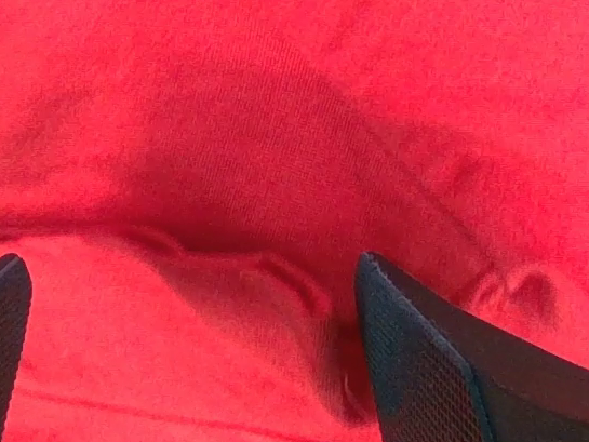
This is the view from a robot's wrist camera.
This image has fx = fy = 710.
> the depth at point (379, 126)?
14.6 centimeters.
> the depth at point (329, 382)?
17.2 centimeters.
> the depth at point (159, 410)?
19.5 centimeters.
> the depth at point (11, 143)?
16.1 centimeters.
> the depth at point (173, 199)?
16.2 centimeters.
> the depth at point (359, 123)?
14.8 centimeters.
